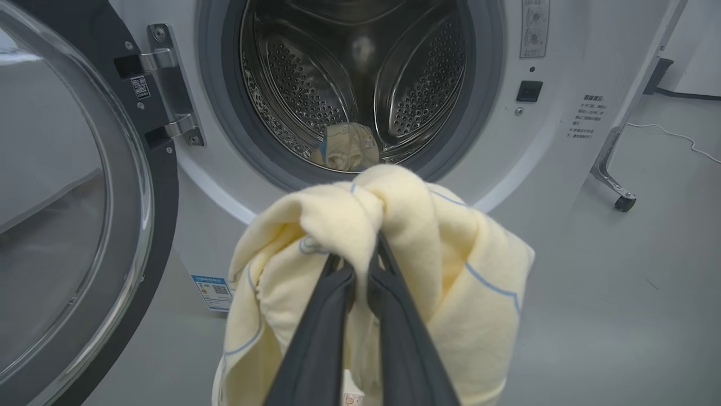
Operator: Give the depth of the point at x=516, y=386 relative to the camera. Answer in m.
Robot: Around 0.47 m.
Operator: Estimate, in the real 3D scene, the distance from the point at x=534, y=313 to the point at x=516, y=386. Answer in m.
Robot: Around 0.17 m.
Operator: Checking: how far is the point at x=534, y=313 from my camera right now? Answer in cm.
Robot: Around 58 cm.
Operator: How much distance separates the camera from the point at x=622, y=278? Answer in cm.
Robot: Around 67 cm.
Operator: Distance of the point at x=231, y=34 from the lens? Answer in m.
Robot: Around 0.30 m.
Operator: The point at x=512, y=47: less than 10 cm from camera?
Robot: No.
